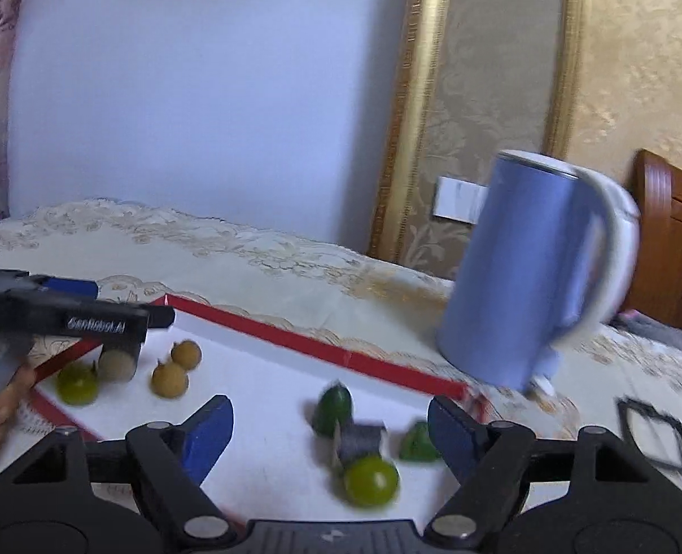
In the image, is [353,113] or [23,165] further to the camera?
[23,165]

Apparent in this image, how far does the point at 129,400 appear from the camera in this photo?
297 millimetres

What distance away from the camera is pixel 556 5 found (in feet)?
2.42

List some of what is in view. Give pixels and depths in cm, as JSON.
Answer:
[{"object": "tray", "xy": [313, 347], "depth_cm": 37.1}]

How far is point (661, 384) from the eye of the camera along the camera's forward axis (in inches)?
17.72

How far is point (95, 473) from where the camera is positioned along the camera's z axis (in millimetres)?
73

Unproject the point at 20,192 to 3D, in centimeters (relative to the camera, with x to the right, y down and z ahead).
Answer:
(-108.4, -30.7, 111.3)

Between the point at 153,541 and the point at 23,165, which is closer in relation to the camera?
the point at 153,541

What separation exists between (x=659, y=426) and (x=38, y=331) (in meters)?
0.57

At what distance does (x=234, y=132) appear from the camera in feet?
3.30

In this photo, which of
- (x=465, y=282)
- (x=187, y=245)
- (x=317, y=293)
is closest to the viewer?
(x=465, y=282)

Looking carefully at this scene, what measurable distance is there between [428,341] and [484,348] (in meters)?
0.09

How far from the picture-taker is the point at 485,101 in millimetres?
842

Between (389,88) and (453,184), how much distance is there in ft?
0.91

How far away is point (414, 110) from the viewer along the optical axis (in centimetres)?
85.0

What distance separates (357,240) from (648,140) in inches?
33.03

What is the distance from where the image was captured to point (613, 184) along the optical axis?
12.16 inches

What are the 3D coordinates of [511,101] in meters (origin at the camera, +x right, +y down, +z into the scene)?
(0.379, -0.395, 0.834)
